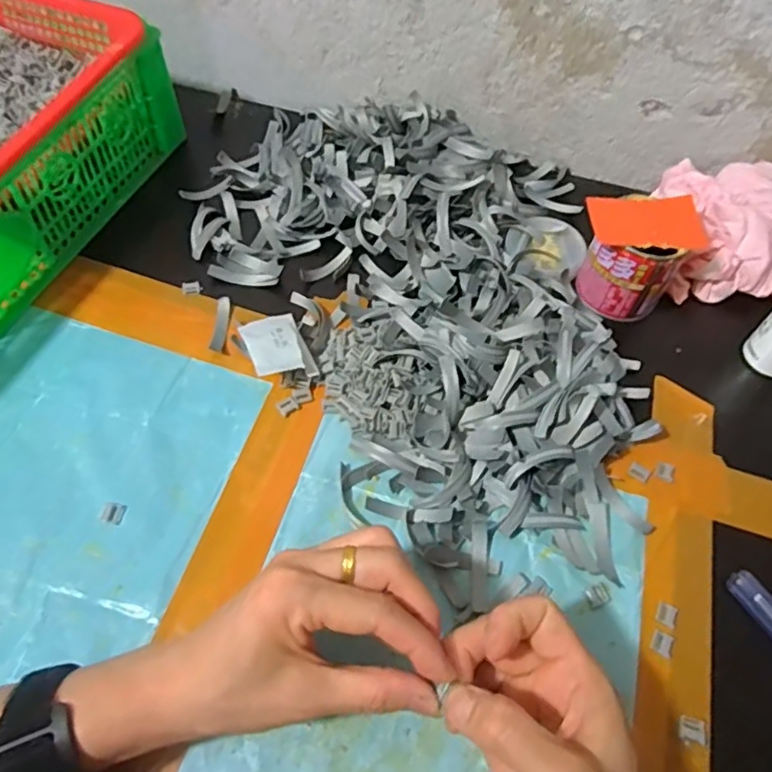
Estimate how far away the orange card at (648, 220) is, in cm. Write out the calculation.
Endpoints: (589, 222), (702, 222)
Actual size: about 8.2 cm
Size in pixels = 702 - 589 = 113 px
Focal length: about 610 px
Depth = focal length * actual size / size in pixels = 610 * 8.2 / 113 = 44.3 cm
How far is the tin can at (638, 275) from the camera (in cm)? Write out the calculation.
Endpoints: (579, 267), (678, 267)
Actual size: about 7.5 cm
Size in pixels = 678 - 579 = 99 px
Depth = focal length * actual size / size in pixels = 610 * 7.5 / 99 = 46.2 cm
